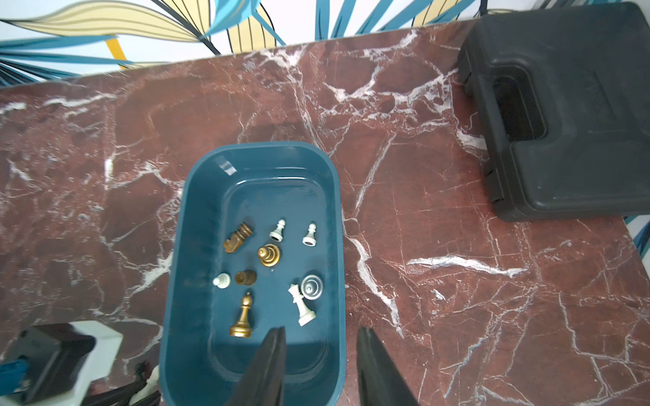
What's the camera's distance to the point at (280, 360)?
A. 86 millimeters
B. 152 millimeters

A

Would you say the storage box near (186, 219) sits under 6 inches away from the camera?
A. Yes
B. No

B

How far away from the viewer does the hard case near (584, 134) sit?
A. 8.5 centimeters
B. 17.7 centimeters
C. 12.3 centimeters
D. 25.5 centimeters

D

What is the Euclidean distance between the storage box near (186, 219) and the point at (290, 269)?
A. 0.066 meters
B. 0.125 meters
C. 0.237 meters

B

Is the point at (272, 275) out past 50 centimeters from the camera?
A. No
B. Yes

A

